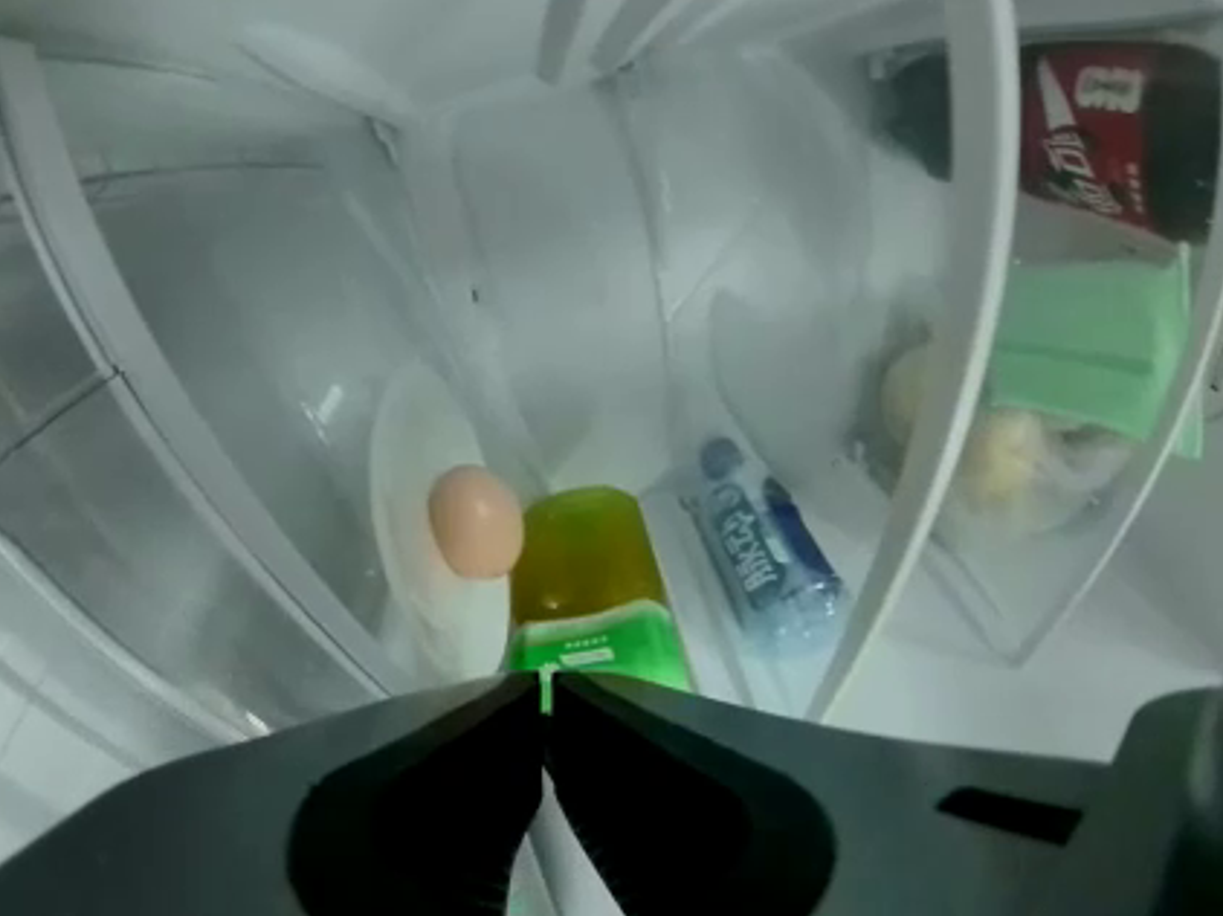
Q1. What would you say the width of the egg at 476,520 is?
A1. 43 mm

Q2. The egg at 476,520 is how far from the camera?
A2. 194 mm

